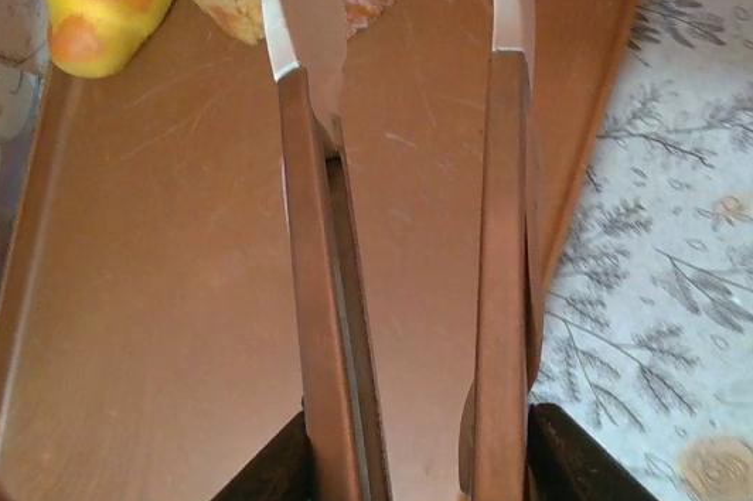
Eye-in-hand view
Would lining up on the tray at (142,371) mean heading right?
no

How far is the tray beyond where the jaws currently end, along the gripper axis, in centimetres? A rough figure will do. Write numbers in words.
fifteen centimetres

